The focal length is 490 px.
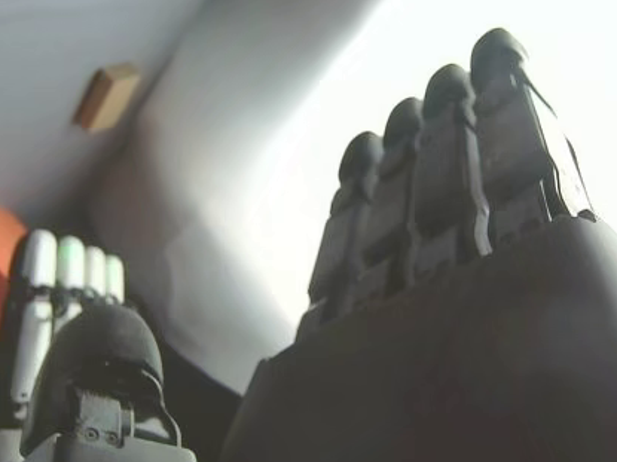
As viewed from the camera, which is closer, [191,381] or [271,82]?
[271,82]

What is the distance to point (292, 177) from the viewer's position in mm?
432

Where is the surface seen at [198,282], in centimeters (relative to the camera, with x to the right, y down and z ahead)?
(-11.5, 5.5, 52.9)

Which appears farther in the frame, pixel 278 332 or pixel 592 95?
pixel 278 332

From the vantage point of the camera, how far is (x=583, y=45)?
30.9 centimetres

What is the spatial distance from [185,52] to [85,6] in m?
0.124

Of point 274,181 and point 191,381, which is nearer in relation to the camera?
point 274,181

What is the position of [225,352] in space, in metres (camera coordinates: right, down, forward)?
(-0.092, 0.136, 0.559)

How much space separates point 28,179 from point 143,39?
0.159 meters

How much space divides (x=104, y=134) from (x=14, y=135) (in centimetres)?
9.8

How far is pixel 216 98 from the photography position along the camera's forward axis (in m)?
0.425

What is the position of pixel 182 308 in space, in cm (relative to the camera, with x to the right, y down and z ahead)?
(-13.8, 8.5, 55.8)

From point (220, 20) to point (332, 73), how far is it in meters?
0.099

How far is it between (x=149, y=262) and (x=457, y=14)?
397 mm

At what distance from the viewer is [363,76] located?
0.371 meters

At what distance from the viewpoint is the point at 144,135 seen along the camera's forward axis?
0.473 m

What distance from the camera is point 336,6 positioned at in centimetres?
35.5

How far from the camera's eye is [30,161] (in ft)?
1.327

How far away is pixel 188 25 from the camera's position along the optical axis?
0.391 meters

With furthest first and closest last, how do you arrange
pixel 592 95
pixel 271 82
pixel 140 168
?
pixel 140 168, pixel 271 82, pixel 592 95

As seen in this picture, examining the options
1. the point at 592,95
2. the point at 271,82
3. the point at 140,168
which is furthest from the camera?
the point at 140,168

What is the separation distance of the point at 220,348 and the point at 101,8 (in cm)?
36.7

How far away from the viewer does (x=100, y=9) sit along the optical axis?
307 millimetres
